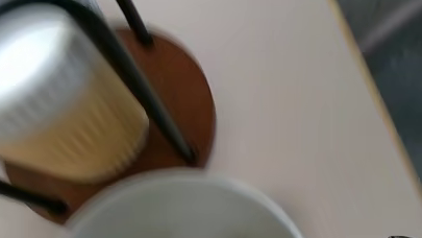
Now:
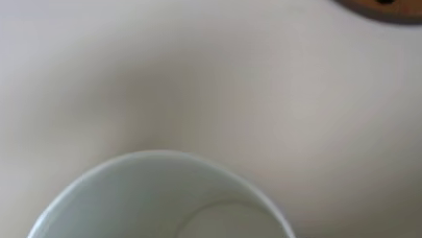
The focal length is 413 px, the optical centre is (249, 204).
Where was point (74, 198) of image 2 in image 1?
moved
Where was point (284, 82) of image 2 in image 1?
out of view
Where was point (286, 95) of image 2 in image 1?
out of view
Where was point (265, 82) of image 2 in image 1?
out of view
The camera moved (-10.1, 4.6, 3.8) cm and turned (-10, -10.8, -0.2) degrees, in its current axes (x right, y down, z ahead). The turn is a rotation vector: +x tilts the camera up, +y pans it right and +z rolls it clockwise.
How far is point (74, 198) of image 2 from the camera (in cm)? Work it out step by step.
In image 1: it moved, so can't triangulate
Depth ~ 9.1 cm
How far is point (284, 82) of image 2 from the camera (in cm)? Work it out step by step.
In image 1: out of view, so can't triangulate
Depth ~ 17.9 cm
